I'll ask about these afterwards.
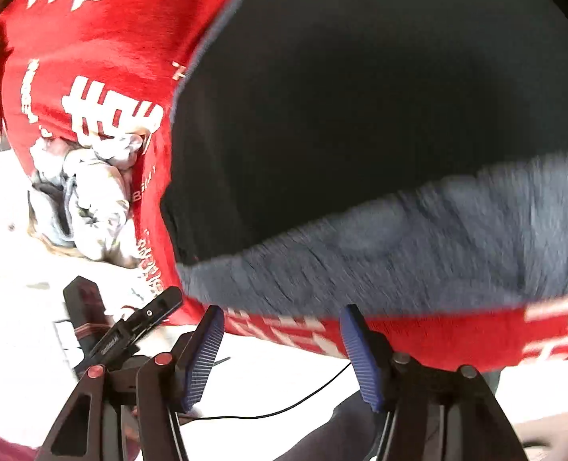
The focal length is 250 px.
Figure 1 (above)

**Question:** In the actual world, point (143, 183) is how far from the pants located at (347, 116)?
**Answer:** approximately 24.6 inches

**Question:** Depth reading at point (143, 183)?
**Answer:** approximately 22.9 inches

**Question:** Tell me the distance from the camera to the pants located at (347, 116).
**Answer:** approximately 4.9 inches

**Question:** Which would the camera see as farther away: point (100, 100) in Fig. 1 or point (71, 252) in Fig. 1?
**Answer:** point (71, 252) in Fig. 1

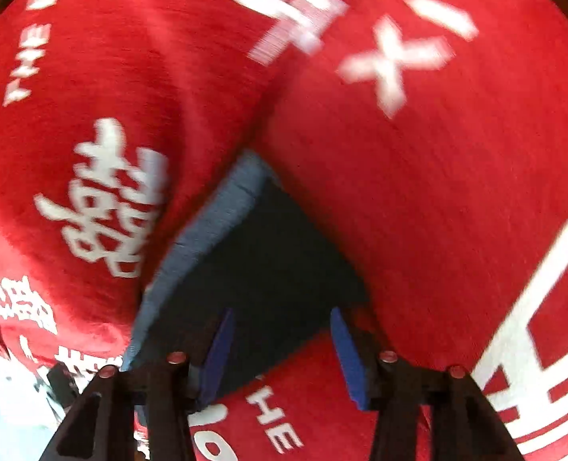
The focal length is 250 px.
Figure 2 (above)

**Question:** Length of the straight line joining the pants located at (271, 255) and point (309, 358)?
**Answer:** approximately 3.2 inches

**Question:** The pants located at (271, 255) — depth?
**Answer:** approximately 7.2 inches

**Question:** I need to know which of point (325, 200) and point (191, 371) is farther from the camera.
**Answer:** point (325, 200)

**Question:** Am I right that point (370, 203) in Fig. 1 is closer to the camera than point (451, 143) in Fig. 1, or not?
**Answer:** no

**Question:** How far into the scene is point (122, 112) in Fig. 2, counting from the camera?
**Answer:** approximately 6.4 inches

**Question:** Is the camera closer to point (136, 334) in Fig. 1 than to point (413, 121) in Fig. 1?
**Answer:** no

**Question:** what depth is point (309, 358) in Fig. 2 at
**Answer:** approximately 6.2 inches

